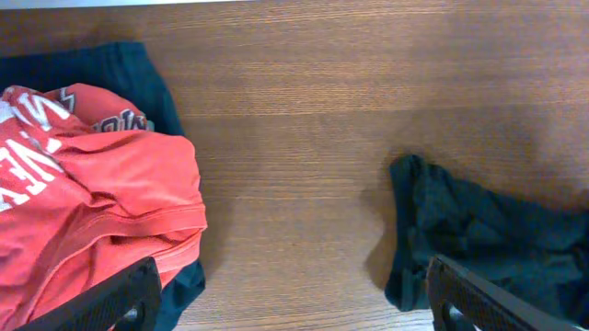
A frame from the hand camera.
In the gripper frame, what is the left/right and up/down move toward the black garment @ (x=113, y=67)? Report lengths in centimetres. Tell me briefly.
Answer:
Move 20.1 centimetres to the left and 2.6 centimetres up.
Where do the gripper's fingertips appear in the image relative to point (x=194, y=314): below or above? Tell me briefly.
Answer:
In the image, the gripper's fingertips are above point (x=194, y=314).
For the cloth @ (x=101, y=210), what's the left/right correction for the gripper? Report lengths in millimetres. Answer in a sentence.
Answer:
The off-center distance of the cloth @ (x=101, y=210) from the gripper centerline is 167 millimetres to the left.
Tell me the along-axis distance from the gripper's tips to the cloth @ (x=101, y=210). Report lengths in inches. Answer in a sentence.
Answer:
Looking down the gripper's axis, the fingertips are behind the cloth @ (x=101, y=210) by 5.6 inches.
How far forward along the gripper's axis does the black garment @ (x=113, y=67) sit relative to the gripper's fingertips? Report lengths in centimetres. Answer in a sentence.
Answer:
The fingertips would come level with the black garment @ (x=113, y=67) after a forward move of 27.0 centimetres.
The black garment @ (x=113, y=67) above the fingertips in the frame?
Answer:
Yes.
